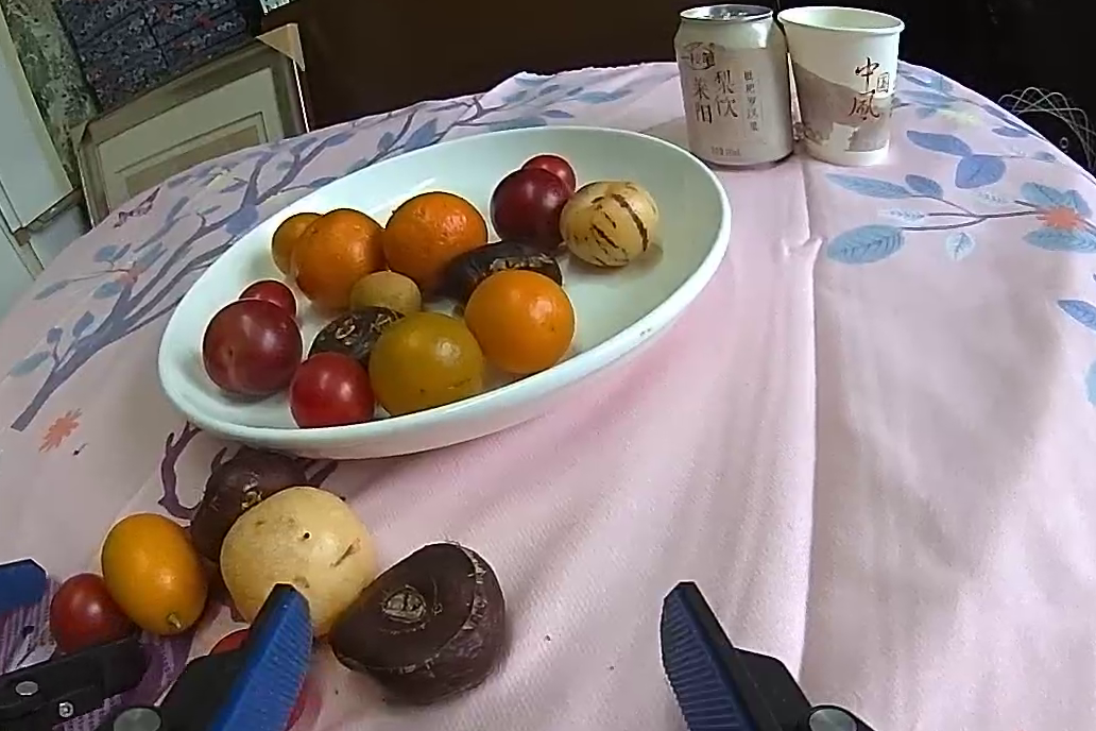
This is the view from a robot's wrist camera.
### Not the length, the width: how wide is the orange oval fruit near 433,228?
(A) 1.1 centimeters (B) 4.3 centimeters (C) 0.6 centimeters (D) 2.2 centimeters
B

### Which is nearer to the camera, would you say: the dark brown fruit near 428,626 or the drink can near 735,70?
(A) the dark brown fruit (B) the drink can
A

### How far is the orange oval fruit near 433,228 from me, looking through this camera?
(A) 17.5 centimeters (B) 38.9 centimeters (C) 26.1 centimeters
C

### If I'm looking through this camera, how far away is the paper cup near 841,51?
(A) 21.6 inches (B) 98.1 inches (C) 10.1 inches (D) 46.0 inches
C

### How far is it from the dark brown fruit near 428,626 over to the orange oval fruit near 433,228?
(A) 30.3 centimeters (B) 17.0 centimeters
B

